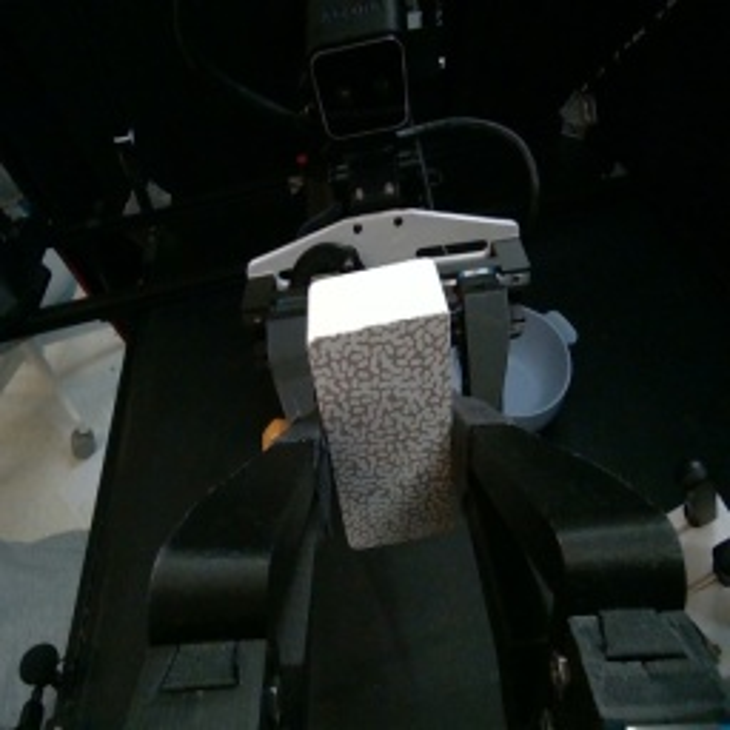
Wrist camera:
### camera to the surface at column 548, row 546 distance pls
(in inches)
3.0

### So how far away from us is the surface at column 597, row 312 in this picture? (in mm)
561

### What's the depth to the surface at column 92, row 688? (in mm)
361

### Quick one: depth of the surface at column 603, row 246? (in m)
0.639

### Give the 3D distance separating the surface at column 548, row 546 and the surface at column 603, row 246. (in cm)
65.7

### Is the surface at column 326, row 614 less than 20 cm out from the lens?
Nope.

